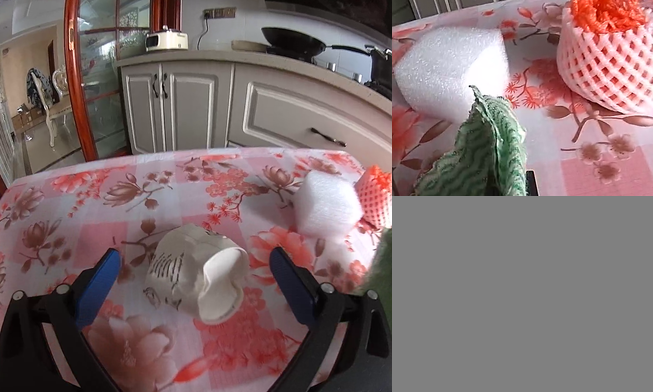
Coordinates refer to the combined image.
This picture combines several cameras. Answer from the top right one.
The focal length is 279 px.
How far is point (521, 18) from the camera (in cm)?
32.1
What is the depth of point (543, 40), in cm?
27.9
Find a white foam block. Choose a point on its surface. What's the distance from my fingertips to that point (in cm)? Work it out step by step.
Where the fingertips would meet: pixel (509, 188), depth: about 12.9 cm
White foam block: pixel (452, 71), depth: about 18.5 cm
Forward = object depth - fingertip depth = 18.5 - 12.9 = 5.6 cm
Right of the fingertips: about -3.8 cm
Down from the fingertips: about -6.4 cm
Total distance = sqrt(forward^2 + right^2 + down^2) = sqrt(5.6^2 + (-3.8)^2 + (-6.4)^2) = 9.3 cm
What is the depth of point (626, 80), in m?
0.174
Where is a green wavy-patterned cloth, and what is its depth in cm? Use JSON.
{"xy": [501, 157], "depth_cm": 11.1}
